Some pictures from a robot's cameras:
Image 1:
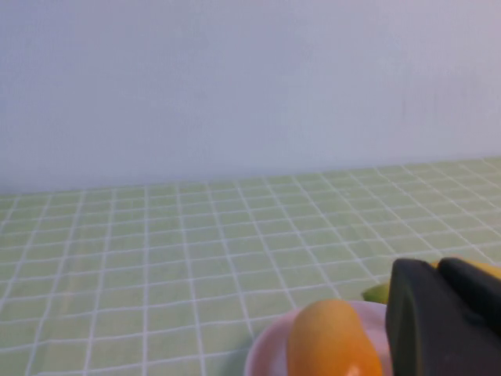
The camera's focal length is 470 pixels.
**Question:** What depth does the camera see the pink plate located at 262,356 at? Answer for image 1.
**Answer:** 38.5cm from the camera.

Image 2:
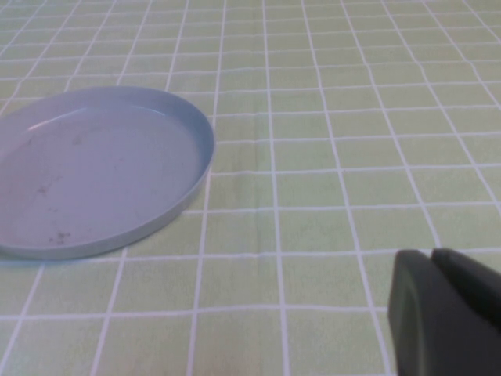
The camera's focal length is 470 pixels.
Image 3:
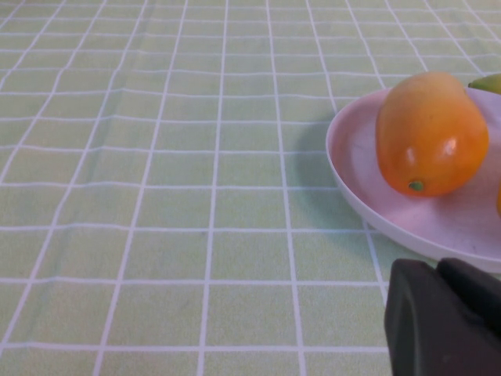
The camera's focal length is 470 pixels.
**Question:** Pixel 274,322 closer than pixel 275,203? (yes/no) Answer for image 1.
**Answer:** Yes.

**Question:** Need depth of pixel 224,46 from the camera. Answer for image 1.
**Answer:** 67.1cm.

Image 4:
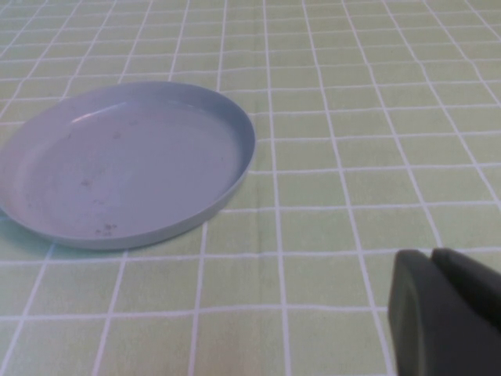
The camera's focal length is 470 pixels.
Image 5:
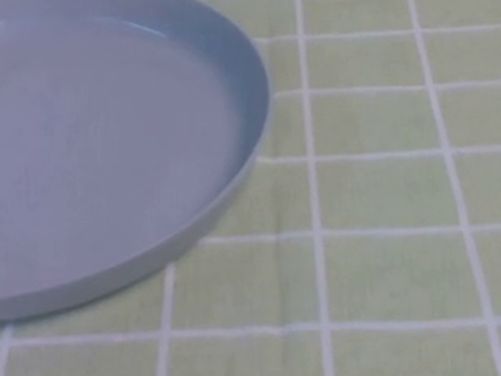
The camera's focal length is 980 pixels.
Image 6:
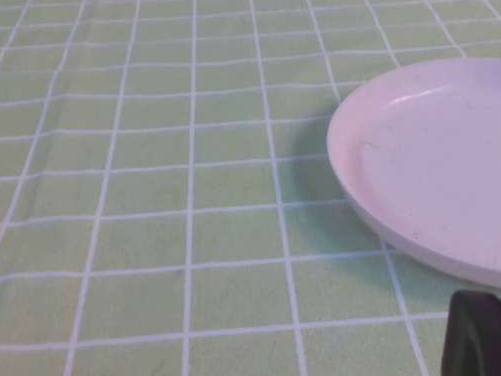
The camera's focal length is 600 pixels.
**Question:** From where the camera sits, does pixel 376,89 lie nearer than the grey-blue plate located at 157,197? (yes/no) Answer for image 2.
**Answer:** No.

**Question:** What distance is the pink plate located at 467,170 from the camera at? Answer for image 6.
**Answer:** The camera is 33.0cm from the pink plate located at 467,170.

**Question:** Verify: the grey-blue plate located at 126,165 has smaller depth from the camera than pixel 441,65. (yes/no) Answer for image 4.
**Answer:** Yes.

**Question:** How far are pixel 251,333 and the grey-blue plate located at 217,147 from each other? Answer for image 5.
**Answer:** Around 9.2cm.

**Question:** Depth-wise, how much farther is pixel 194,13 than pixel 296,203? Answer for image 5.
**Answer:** Close to 7.2cm.

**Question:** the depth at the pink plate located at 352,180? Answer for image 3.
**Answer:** Somewhere near 32.4cm.

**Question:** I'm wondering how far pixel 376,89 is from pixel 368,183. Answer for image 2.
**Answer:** About 13.7cm apart.

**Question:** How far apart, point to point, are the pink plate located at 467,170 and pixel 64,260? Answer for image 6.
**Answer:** Roughly 21.9cm in a straight line.

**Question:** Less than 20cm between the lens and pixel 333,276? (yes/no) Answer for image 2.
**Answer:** No.

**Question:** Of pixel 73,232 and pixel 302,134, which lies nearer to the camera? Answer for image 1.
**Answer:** That's pixel 73,232.

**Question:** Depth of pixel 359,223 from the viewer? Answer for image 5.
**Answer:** Somewhere near 33.7cm.

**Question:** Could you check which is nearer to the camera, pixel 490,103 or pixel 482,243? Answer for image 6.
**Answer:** Pixel 482,243 is in front.

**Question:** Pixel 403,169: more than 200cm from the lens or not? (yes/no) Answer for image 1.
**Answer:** No.

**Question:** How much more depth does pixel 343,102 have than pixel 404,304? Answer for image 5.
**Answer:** 8.1cm, approximately.

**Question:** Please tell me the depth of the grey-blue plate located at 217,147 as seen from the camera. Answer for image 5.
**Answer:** It's roughly 37.1cm from the lens.

